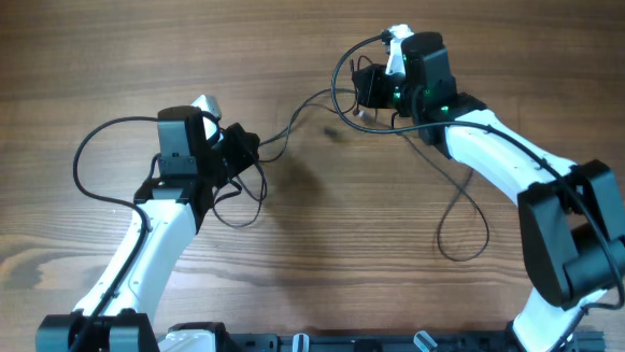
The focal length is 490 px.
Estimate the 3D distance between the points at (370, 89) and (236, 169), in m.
0.242
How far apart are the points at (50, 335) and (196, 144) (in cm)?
30.5
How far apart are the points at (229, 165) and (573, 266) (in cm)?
48.5
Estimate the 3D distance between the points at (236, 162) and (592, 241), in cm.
49.8
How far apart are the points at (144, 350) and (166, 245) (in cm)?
13.4
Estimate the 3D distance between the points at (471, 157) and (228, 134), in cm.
36.4
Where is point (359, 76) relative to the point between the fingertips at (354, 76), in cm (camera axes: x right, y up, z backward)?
0.9, -0.2, 0.9
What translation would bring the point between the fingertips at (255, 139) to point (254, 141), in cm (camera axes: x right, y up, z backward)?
0.1, -0.5, 1.7
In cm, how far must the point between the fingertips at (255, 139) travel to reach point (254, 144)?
2.6
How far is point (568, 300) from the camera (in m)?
0.476
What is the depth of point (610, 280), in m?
0.482
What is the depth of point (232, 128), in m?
0.741
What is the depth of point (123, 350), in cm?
41.6
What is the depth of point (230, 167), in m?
0.741
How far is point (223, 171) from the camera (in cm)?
72.3
